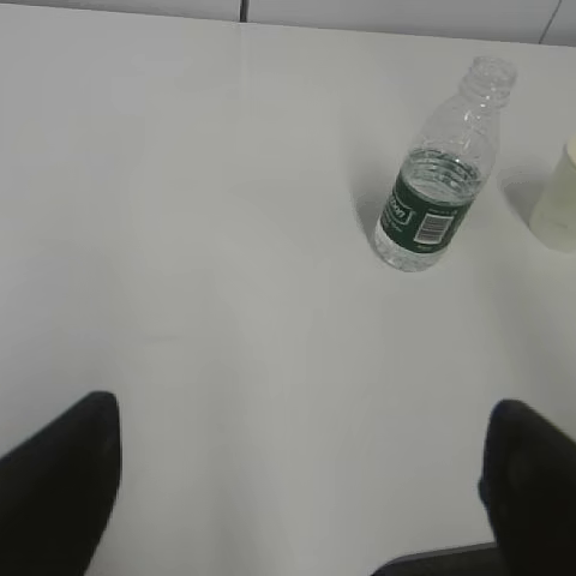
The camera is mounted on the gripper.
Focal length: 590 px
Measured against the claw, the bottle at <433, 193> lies right.
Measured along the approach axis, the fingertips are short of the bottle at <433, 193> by 29 cm.
